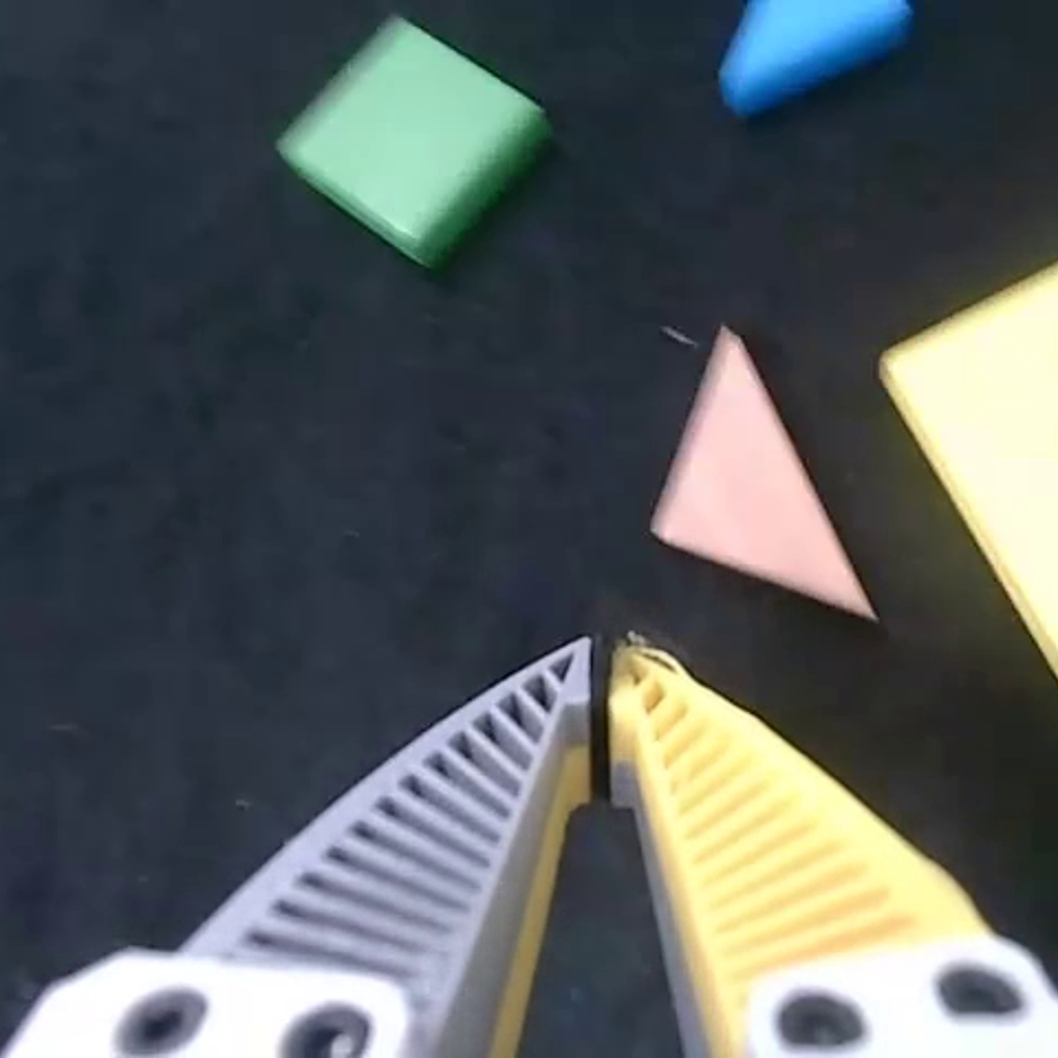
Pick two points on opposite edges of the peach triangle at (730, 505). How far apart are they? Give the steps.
Real span ≈ 2.4 cm
Endpoints: (661, 539), (805, 469)
Span in pixels = √((805 - 661)² + (539 - 469)²) = 160 px
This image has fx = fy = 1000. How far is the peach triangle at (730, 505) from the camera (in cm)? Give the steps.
Depth = focal length · real span / span in pixels = 1000 · 2.4 / 160 = 15.0 cm
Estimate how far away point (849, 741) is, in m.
0.147
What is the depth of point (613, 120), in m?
0.182
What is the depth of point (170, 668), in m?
0.170
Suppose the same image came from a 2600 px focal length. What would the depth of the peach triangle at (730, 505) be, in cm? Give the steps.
Depth = focal length · real span / span in pixels = 2600 · 2.4 / 160 = 39.0 cm
